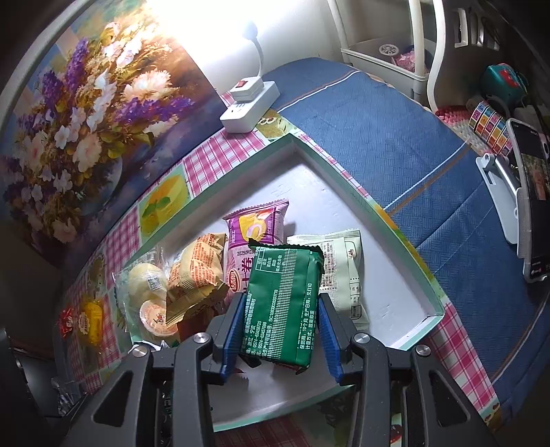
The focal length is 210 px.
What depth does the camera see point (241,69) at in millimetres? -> 335 mm
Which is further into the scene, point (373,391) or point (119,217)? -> point (119,217)
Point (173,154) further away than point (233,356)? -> yes
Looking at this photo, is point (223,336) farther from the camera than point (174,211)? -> no
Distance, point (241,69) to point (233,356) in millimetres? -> 494 mm
